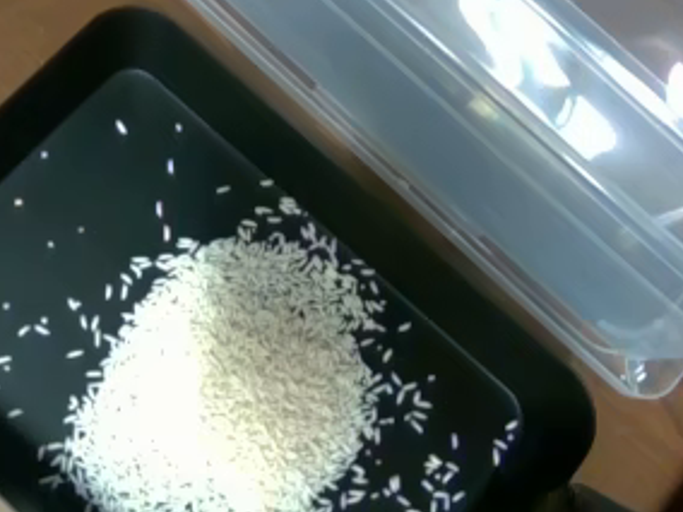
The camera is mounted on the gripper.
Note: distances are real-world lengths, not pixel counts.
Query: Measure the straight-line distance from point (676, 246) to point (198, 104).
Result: Point (676, 246) and point (198, 104) sit about 20.2 centimetres from each other.
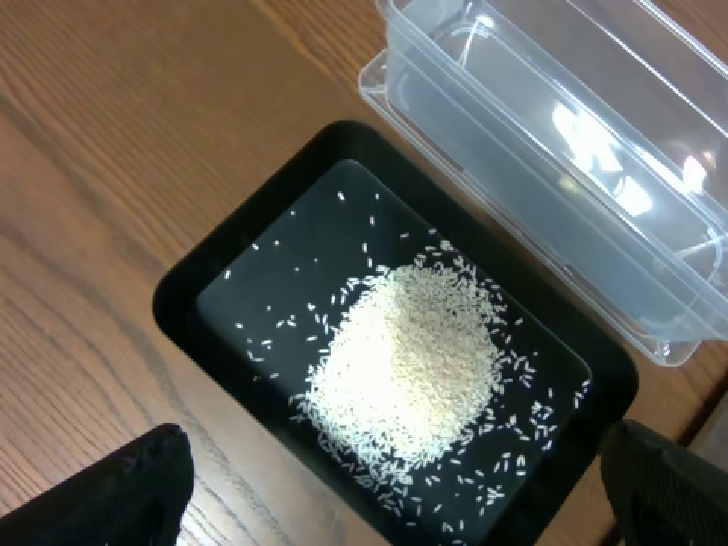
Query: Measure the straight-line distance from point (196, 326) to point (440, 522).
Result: Point (196, 326) and point (440, 522) sit about 20.5 centimetres from each other.
